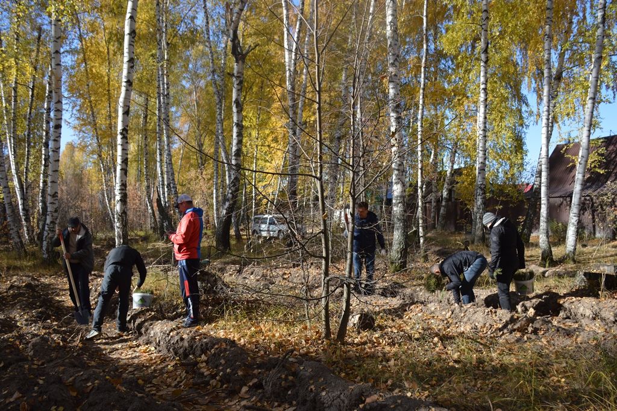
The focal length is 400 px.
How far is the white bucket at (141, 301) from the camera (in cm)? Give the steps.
Endpoints: (132, 300), (152, 300)
True span: about 31.0 cm
Span in the image = 152 - 132 = 20 px
Distance from the camera = focal length * true span / span in the image = 400 * 31.0 / 20 = 620.0 cm
